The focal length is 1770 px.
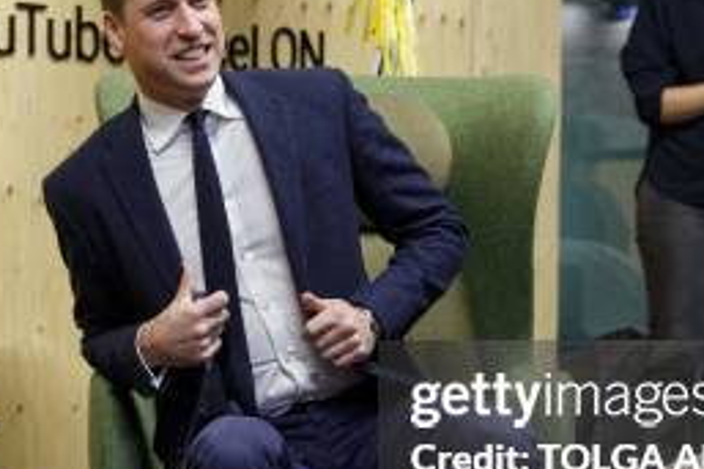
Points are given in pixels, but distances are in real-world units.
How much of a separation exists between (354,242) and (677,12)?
1.89 m

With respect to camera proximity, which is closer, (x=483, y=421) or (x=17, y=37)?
(x=483, y=421)

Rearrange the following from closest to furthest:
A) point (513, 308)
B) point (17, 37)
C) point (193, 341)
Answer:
point (193, 341), point (513, 308), point (17, 37)

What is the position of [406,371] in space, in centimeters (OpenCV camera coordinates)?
(8, 21, 276)

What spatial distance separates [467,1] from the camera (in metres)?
4.72

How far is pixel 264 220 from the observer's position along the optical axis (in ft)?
9.22

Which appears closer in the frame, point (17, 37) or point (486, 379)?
point (486, 379)

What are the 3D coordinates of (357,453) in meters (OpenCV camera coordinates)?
(0.01, 0.33, 2.65)

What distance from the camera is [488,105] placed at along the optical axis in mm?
3077

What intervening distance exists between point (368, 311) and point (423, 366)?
26cm

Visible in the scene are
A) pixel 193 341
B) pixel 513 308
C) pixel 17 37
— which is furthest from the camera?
pixel 17 37

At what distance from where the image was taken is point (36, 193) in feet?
12.1

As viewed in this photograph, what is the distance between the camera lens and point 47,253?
12.2 ft

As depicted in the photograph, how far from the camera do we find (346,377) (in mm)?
2756

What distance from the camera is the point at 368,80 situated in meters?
3.18

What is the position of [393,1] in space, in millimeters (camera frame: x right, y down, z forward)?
(92, -528, 4033)

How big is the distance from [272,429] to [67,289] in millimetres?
1307

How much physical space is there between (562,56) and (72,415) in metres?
2.13

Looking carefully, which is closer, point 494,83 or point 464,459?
point 464,459

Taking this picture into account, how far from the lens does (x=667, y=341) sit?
4.50m

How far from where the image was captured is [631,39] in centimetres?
453

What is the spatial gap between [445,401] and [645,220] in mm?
1972

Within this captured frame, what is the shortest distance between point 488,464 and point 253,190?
0.59m
